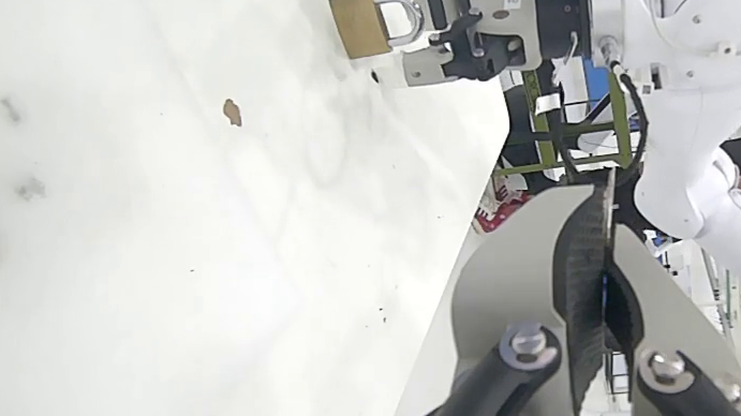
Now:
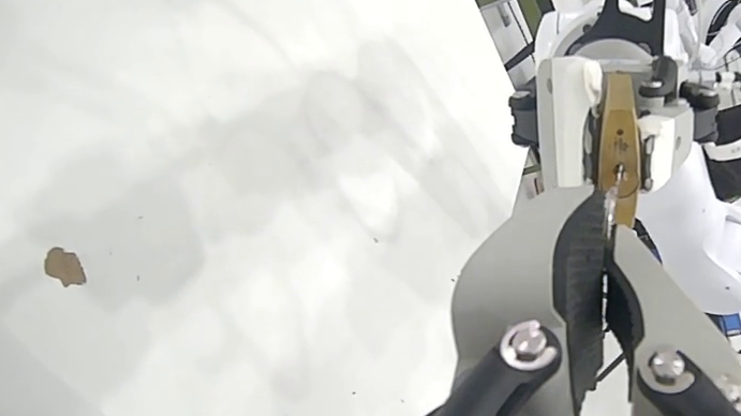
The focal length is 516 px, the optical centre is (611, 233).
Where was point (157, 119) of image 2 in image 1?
[275, 33]
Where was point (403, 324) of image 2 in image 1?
[398, 231]
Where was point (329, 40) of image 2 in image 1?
hidden
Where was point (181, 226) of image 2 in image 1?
[280, 107]
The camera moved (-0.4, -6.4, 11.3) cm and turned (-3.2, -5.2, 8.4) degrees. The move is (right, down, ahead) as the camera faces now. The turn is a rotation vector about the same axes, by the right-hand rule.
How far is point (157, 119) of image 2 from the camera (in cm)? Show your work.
In image 1: (275, 33)
Lens distortion: too large to triangulate
Estimated depth ~ 20.7 cm
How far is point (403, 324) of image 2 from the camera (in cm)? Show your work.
In image 1: (398, 231)
Lens distortion: small
With the camera's turn undone = (398, 231) rotated by (3.2, 5.2, -8.4) degrees = (451, 230)
Shift in y = 230 - 324 = -94 px
Pixels from centre = 230 - 233 = -3 px
Depth = (focal length * move down - pixels from centre * move ahead) / shift = (516 * (-6.4) - (-3) * 11.3) / (-94) = (-3302.4 - (-33.9)) / (-94) = -3268.5 / (-94) = 34.8 cm
